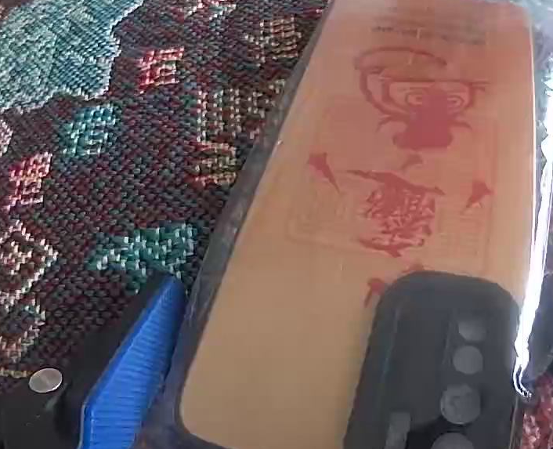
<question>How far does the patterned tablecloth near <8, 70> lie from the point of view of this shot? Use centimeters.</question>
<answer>18.8</answer>
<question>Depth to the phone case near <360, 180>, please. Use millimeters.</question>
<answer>111</answer>
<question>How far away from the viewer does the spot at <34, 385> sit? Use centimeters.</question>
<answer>7.7</answer>
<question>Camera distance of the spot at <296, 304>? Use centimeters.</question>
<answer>10.1</answer>
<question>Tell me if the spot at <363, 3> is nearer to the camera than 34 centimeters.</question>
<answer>yes</answer>
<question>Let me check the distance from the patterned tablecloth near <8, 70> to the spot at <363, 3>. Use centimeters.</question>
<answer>15.8</answer>
